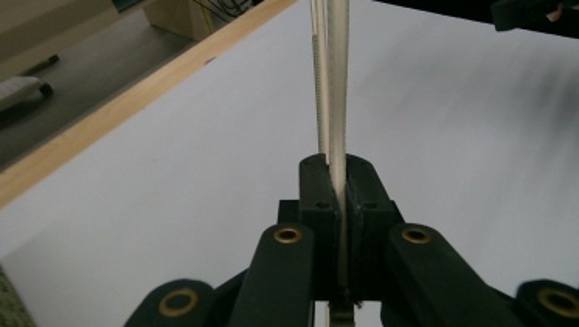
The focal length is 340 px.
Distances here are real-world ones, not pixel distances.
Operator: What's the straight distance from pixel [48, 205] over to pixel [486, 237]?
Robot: Roughly 44.1 cm.
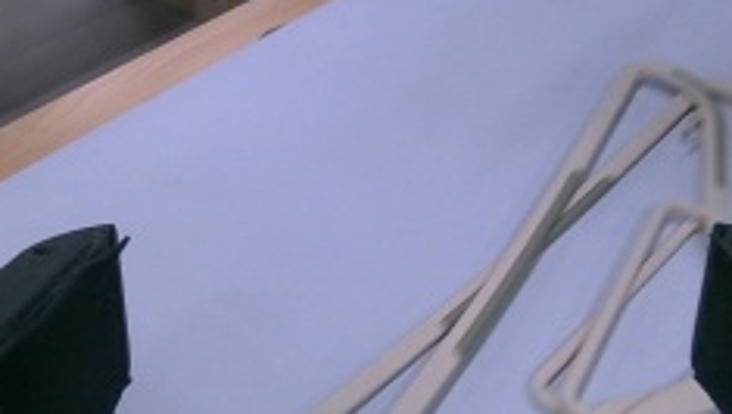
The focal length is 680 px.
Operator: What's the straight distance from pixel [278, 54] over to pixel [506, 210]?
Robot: Roughly 24.0 cm.
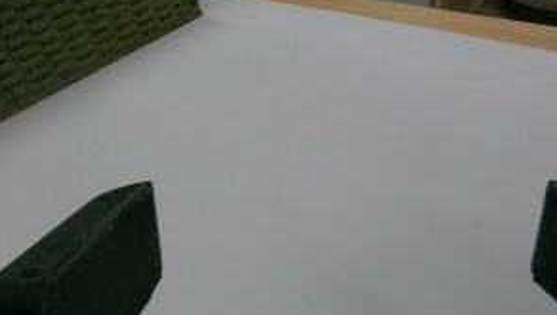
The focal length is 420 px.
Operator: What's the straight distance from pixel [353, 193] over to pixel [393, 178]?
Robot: Roughly 2.9 cm.
